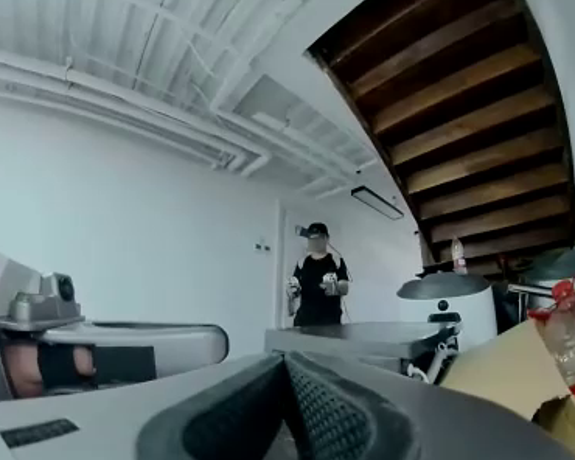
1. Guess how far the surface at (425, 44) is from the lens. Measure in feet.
3.4 feet.
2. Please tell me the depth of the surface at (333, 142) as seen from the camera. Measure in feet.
7.9 feet.
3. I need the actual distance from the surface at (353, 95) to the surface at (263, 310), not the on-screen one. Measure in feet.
6.6 feet.
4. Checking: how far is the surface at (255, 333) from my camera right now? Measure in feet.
7.0 feet.
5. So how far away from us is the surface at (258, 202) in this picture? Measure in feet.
8.1 feet.
